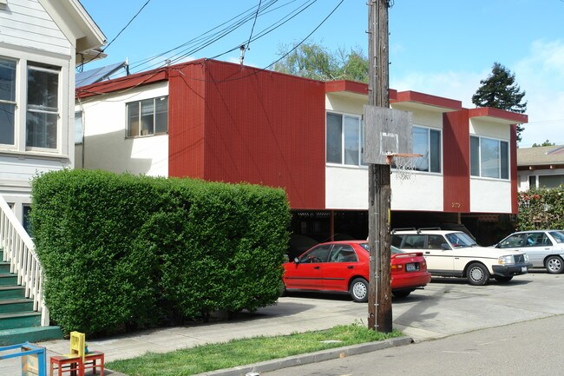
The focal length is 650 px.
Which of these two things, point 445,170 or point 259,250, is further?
point 445,170

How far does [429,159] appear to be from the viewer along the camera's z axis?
24781 millimetres

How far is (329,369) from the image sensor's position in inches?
364

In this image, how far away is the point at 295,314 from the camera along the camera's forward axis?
1405 cm

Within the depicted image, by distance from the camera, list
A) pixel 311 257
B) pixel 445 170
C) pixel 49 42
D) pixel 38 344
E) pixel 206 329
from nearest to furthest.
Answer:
pixel 38 344 → pixel 206 329 → pixel 49 42 → pixel 311 257 → pixel 445 170

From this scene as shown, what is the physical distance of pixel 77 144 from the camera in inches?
863

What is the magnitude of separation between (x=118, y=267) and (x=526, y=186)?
29957mm

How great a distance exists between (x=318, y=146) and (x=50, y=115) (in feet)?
28.9

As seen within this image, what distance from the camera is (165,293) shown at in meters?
12.0

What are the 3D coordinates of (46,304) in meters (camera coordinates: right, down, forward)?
(-3.93, 1.94, 10.77)

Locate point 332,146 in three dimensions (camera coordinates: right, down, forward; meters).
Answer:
(1.66, -1.36, 21.12)

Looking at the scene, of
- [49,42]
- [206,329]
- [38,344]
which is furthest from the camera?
[49,42]

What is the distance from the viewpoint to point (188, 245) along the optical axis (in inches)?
480

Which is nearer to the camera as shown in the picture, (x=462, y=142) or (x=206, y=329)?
(x=206, y=329)

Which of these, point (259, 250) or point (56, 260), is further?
point (259, 250)

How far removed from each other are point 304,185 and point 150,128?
5027 millimetres

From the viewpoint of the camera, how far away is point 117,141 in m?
20.2

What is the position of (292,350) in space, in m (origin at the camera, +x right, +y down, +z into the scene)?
(0.17, 2.50, 9.95)

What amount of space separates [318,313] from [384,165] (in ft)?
13.7

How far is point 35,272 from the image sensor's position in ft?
37.1

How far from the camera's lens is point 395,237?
21422 millimetres

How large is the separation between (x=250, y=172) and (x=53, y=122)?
5922 millimetres

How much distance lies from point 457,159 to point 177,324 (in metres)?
16.6
